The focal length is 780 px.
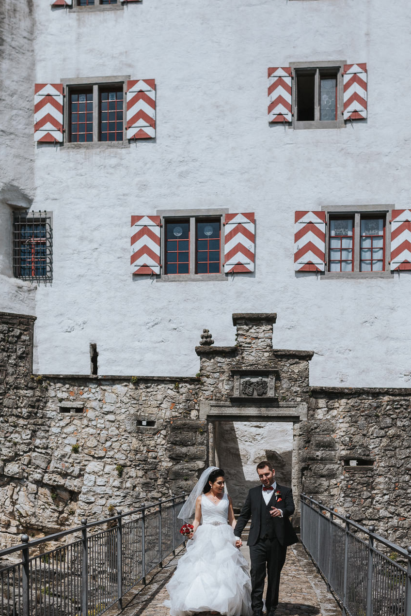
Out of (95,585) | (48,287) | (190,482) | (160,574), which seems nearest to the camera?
(95,585)

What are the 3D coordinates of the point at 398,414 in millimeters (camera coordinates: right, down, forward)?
(3449, 1908, 13827)

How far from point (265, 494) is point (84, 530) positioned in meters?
1.74

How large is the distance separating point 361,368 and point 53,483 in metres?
6.72

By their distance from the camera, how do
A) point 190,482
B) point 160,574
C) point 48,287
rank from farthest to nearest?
1. point 48,287
2. point 190,482
3. point 160,574

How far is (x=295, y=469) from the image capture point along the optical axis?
13948mm

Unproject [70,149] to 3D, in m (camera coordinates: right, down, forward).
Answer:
(-3.11, -3.63, 17.78)

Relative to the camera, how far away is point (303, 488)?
543 inches

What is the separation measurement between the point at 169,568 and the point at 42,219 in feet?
31.9

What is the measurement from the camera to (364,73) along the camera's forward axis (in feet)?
55.7

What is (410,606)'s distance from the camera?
4898 millimetres

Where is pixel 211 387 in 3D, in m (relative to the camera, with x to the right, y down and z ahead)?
(0.11, 1.47, 14.29)

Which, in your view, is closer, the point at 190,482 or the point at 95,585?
the point at 95,585

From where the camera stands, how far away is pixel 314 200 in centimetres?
1699

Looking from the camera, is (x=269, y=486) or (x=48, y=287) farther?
(x=48, y=287)

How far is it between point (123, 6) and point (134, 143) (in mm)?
3269

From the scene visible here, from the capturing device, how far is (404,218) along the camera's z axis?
16598 mm

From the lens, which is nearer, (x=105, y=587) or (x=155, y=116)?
(x=105, y=587)

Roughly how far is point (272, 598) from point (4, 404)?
871cm

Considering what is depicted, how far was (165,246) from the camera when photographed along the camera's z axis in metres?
17.4

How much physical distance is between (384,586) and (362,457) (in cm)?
806

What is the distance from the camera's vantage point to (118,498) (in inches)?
569

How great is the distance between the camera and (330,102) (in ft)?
57.1
